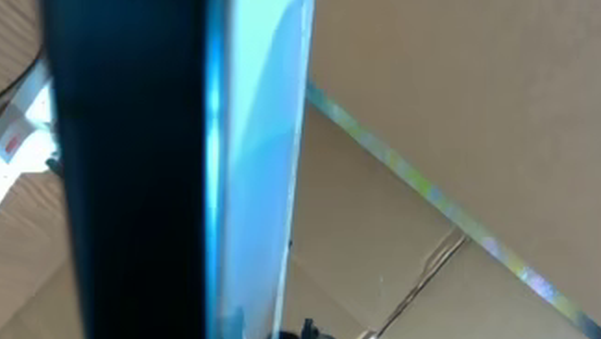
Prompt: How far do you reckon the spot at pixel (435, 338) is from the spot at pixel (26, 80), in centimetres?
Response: 71.4 centimetres.

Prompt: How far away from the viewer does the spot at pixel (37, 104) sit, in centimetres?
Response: 55.1 centimetres.

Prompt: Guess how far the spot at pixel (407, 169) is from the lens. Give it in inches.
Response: 39.4 inches.

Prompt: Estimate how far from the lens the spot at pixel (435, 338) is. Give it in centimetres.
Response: 96.7 centimetres.

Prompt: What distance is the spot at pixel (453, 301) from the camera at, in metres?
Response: 0.980 metres.

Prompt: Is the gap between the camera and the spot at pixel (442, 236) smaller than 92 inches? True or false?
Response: True.

